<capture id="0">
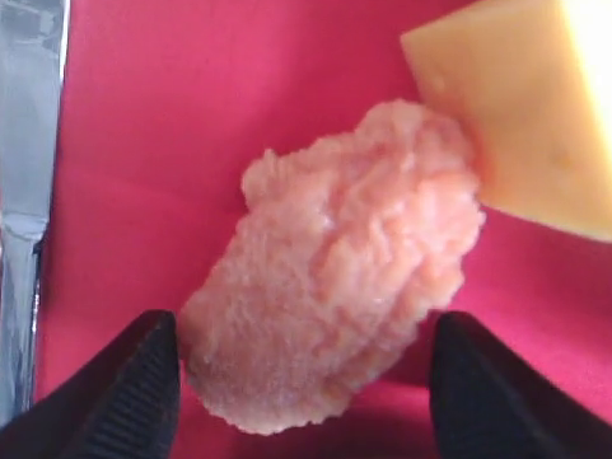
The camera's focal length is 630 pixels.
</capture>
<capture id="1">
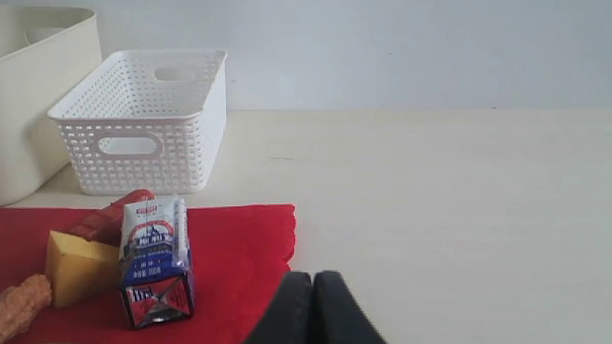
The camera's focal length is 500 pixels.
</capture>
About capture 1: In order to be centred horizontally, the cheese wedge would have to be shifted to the right.
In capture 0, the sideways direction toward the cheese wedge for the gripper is right.
